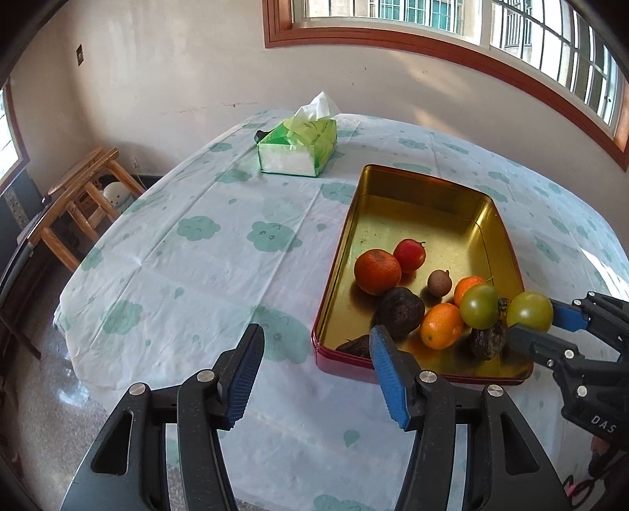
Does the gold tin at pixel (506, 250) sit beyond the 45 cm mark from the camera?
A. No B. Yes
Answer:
A
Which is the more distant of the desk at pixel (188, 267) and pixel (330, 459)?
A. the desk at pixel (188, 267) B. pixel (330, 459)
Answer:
A
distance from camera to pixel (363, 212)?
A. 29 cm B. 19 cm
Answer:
A
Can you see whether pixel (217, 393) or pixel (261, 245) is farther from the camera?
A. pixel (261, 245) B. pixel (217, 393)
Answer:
A
